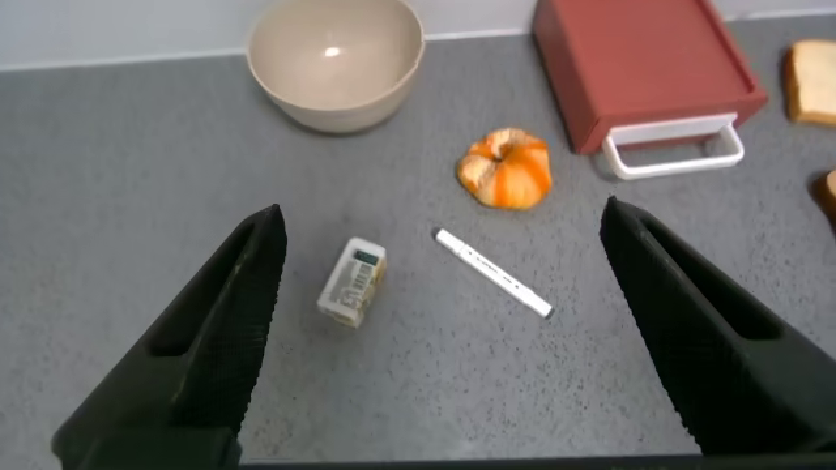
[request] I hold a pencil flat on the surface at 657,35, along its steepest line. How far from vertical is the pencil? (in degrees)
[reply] 89
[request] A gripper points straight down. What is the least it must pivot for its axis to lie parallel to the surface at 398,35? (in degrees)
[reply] 27
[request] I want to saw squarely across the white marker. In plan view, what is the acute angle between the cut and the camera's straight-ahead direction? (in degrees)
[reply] 38
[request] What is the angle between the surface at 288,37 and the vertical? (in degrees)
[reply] 23
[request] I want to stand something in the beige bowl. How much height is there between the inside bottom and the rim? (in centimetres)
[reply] 8.7
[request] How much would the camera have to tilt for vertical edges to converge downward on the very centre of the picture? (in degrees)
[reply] 23
